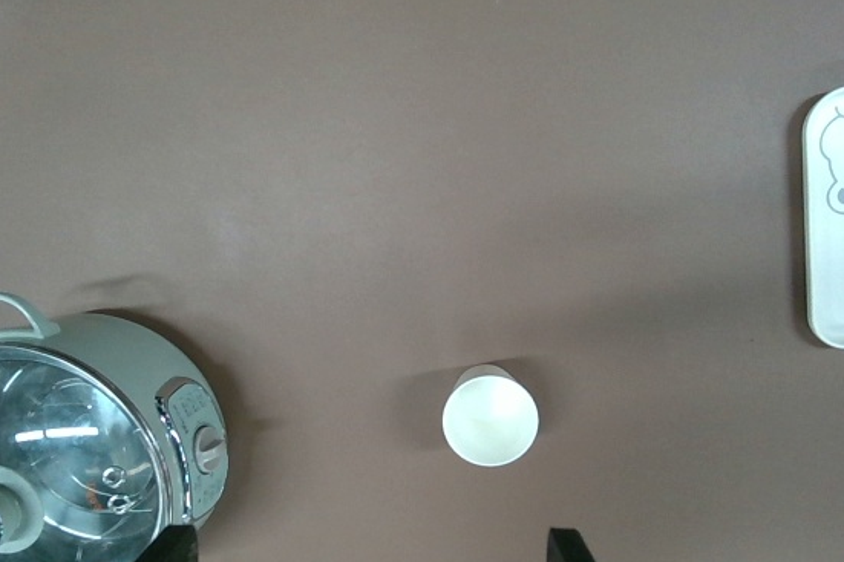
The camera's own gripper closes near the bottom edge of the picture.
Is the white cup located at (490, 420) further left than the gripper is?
no

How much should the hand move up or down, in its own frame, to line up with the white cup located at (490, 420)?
3.3 cm down

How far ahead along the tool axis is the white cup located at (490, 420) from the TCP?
about 31.4 cm

